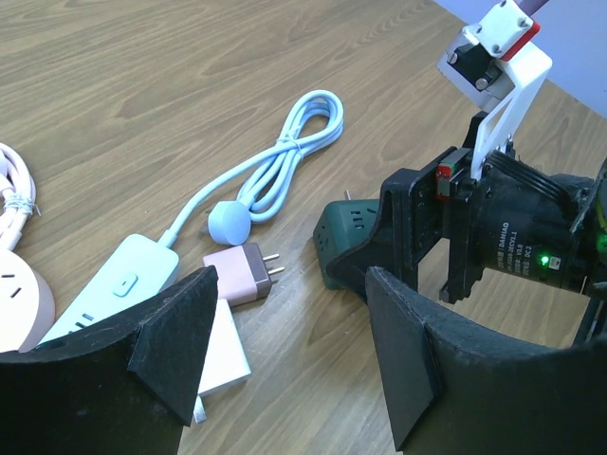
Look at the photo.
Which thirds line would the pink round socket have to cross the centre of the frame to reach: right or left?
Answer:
right
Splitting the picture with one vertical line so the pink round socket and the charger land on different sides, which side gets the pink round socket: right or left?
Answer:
left
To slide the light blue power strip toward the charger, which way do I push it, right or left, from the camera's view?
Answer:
right
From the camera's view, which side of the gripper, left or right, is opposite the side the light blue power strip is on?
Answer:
right
